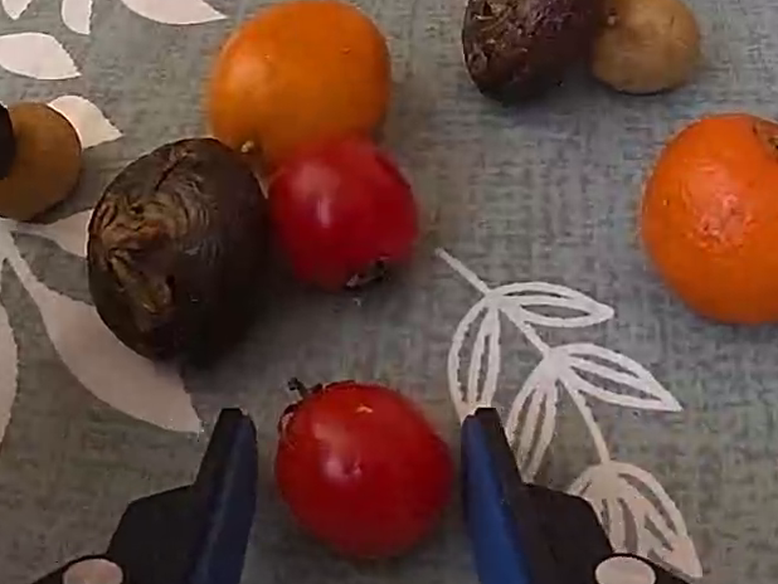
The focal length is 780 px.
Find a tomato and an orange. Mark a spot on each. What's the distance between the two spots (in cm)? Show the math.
Tomato: at (363, 468), depth ≈ 10.9 cm
Orange: at (740, 207), depth ≈ 11.8 cm
Gap in the image plane ≈ 7.4 cm
Depth gap = 11.8 - 10.9 = 0.9 cm
Straight-line distance = sqrt(gap in the image plane^2 + depth gap^2) = sqrt(7.4^2 + 0.9^2) = 7.5 cm
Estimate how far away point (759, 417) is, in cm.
12.3
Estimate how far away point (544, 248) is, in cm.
15.1
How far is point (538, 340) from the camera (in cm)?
13.9
